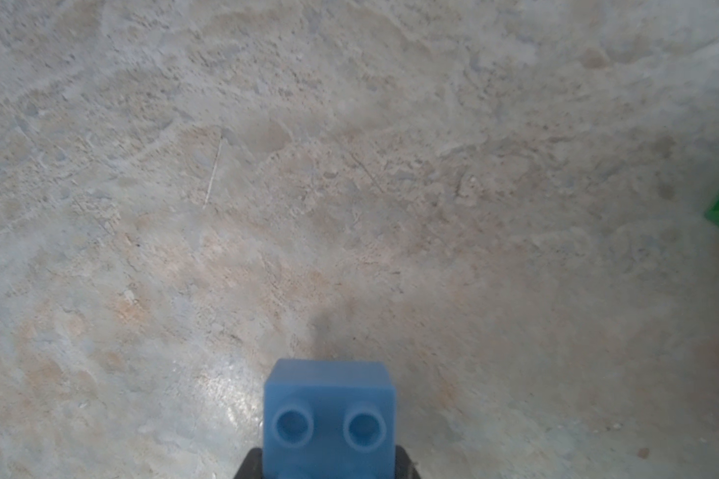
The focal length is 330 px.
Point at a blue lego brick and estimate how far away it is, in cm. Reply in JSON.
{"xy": [329, 405], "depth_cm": 7.8}
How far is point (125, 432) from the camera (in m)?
0.125
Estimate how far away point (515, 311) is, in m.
0.113
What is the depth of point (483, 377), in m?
0.115
